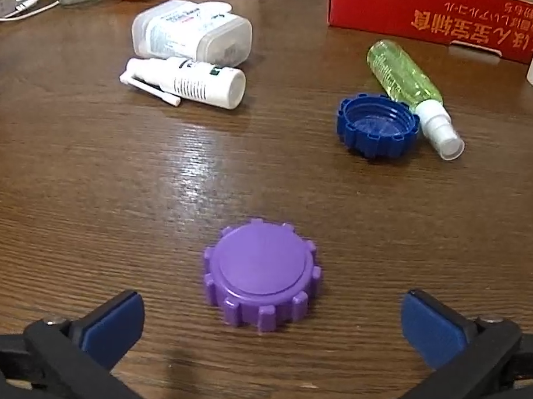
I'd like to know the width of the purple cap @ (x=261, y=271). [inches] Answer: 2.0
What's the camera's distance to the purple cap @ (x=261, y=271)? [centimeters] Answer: 18.4
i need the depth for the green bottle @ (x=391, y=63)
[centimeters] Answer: 31.4
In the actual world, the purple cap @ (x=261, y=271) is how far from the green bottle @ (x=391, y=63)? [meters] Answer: 0.206
